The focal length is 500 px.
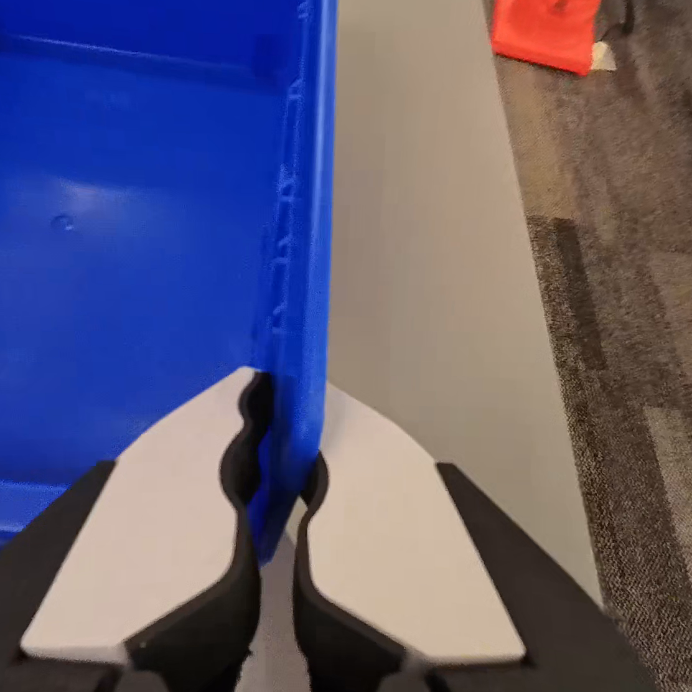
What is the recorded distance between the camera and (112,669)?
5.2 cm

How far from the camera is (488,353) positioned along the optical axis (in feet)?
0.78

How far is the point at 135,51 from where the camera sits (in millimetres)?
295

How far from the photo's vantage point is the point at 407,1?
1.253 feet

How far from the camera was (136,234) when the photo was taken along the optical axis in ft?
0.75

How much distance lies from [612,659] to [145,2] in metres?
0.34

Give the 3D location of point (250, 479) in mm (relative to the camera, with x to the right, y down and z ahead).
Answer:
(-21, 29, 100)

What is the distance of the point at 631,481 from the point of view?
1.01 meters

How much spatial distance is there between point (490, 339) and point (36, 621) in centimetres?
21.7

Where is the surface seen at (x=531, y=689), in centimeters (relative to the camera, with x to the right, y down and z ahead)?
(2.1, 4.1, 5.8)

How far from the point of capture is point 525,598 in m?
0.07

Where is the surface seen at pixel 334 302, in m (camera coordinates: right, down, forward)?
(-0.009, -0.017, 0.240)

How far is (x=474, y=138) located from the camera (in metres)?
0.32

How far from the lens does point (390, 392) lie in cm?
21.7
